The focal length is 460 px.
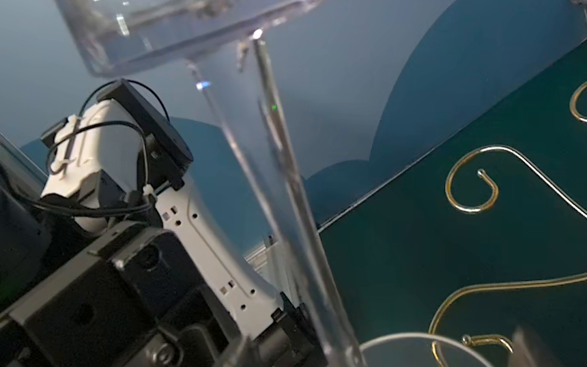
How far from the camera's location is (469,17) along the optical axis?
0.81 m

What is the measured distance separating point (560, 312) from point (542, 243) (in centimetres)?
9.6

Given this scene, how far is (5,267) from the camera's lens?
0.22 m

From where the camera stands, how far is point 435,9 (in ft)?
2.58

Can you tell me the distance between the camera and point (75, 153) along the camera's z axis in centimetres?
41.7

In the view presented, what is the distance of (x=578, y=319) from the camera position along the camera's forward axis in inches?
20.87

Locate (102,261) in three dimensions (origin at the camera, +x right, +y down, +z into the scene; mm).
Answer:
(-61, 22, 174)

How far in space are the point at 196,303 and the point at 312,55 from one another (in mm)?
670

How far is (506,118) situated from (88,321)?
793 mm

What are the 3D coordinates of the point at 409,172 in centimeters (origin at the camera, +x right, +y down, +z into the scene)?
(22.3, -2.2, 85.7)

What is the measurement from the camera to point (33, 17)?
0.70 m

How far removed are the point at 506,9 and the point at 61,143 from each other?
770 millimetres

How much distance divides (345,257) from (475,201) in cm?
23.9

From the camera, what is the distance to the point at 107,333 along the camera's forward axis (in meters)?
0.17

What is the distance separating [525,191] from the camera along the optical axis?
0.68 metres

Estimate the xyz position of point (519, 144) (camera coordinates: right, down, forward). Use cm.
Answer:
(39.2, -6.1, 74.4)

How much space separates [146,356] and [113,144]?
11.43 inches

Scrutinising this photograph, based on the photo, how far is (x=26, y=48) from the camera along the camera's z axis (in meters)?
0.72
